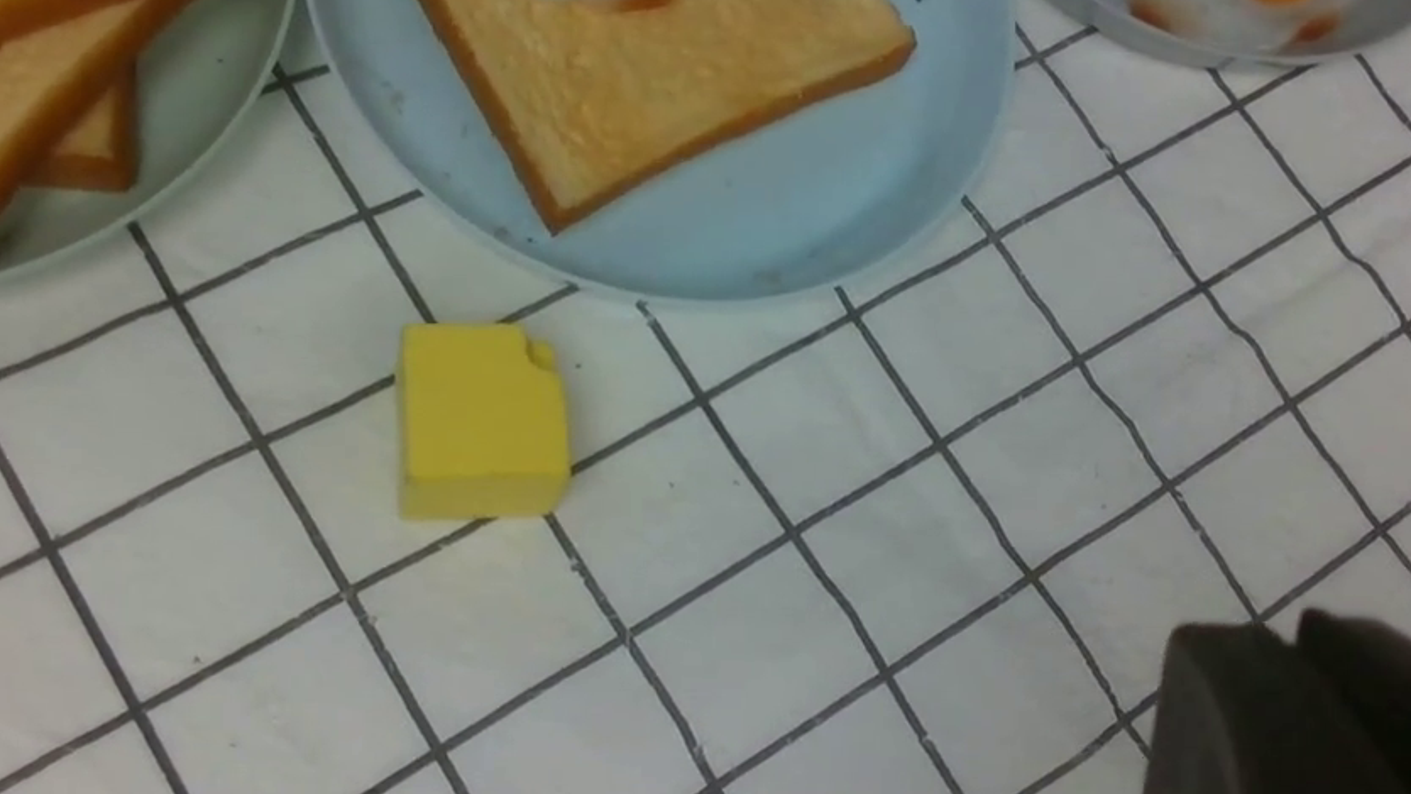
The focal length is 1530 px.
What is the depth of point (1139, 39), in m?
0.436
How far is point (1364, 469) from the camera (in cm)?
41.4
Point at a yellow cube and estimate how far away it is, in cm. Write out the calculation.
Pixel: (484, 432)
Edges: (482, 328), (485, 517)
Size in the image = √((485 − 482)² + (517 − 328)²) = 189 px
Real size ≈ 4.3 cm
Distance from the camera = focal length × real size ÷ size in the image = 1530 × 4.3 ÷ 189 = 34.8 cm
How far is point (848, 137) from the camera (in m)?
0.410
